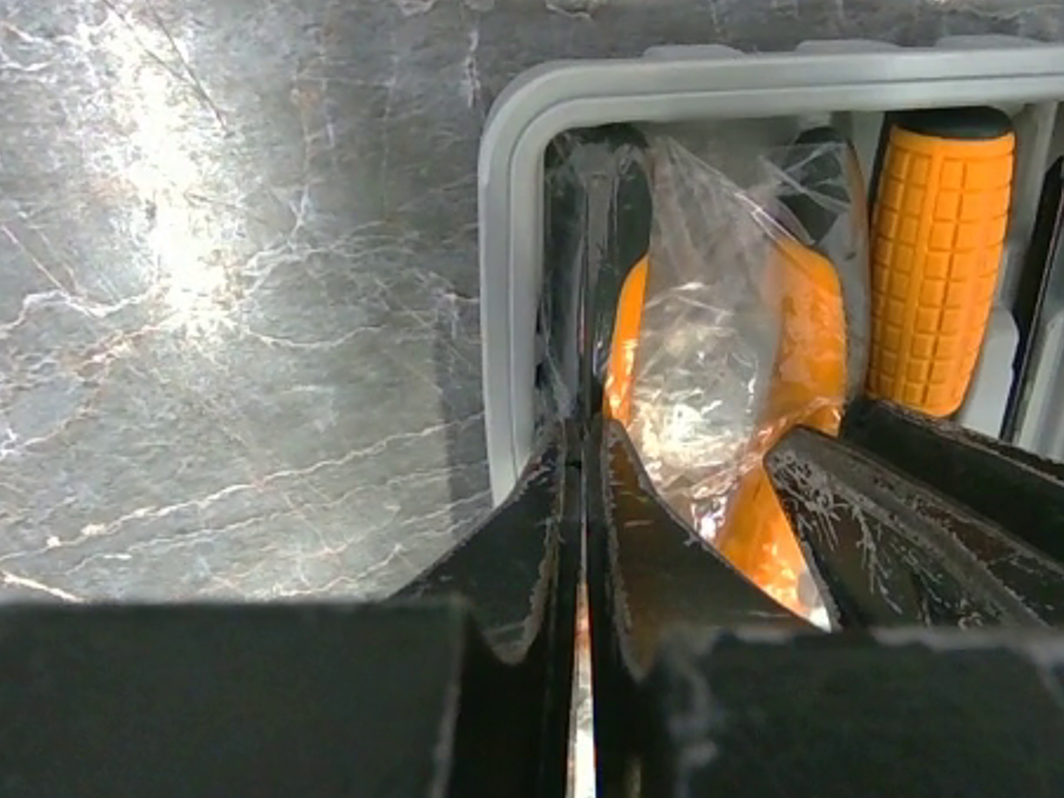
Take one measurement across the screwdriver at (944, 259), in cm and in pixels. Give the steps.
Physical size ≈ 2.1 cm
Opposite edges: (872, 250), (998, 266)
Size in pixels = √((998 − 872)² + (266 − 250)²) = 127 px
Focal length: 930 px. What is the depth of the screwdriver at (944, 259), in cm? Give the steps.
Depth = focal length × physical size / size in pixels = 930 × 2.1 / 127 = 15.4 cm
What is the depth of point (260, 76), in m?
0.139
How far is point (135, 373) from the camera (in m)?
0.156
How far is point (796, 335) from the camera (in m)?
0.155
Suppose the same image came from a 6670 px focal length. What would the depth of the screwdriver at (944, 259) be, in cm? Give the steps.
Depth = focal length × physical size / size in pixels = 6670 × 2.1 / 127 = 110.3 cm
